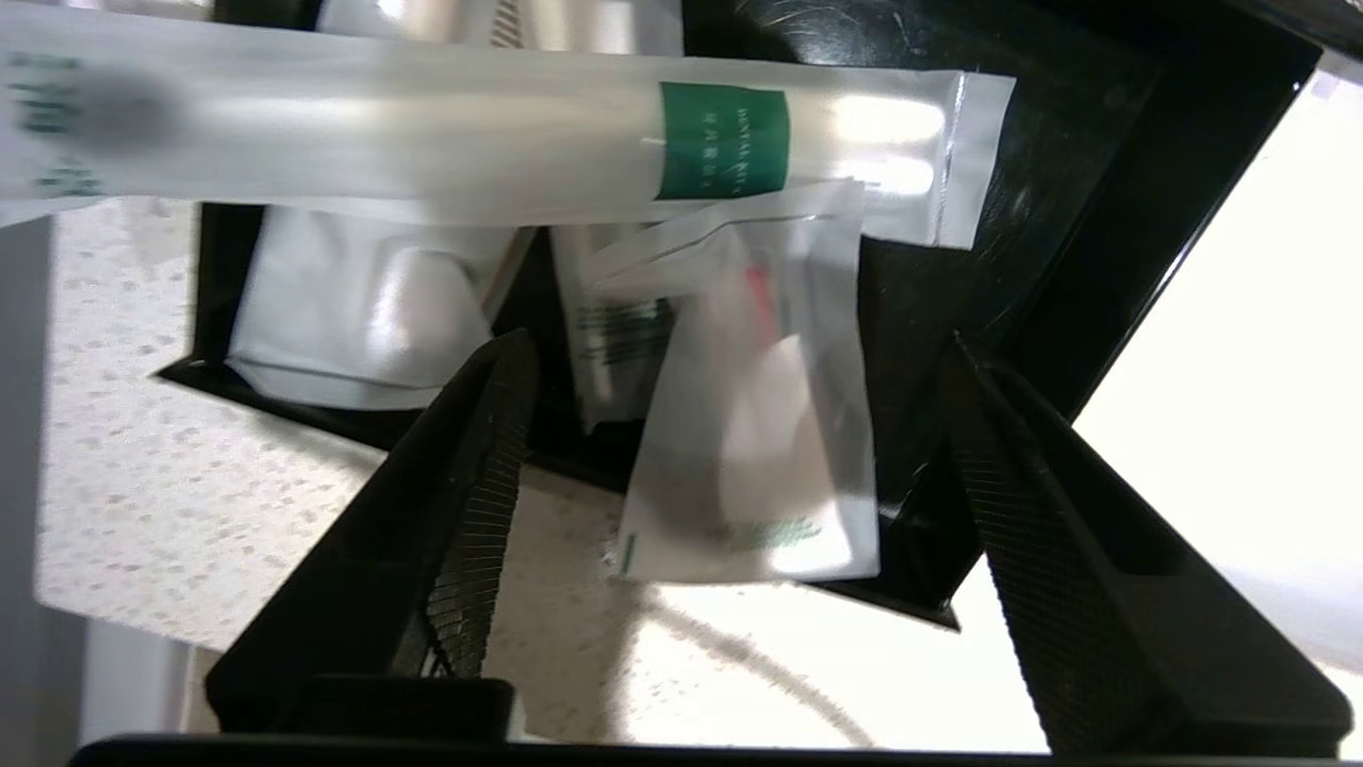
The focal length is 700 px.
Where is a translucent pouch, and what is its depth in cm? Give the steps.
Location: (504, 136)
Opposite edges: (496, 225), (506, 50)
Apparent span = √((506 - 496)² + (225 - 50)²) = 175 px
Physical span ≈ 3.3 cm
Distance = focal length · physical span / apparent span = 700 · 3.3 / 175 = 13.2 cm
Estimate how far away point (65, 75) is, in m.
0.114
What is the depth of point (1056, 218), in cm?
17.7
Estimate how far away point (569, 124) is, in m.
0.136
